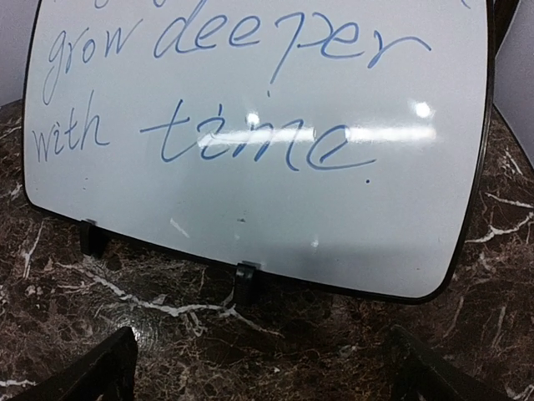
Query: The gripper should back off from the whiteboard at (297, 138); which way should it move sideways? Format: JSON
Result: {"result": "left"}
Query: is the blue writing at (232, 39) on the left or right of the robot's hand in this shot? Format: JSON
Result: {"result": "left"}
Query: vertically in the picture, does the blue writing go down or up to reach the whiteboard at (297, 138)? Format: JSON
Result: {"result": "down"}
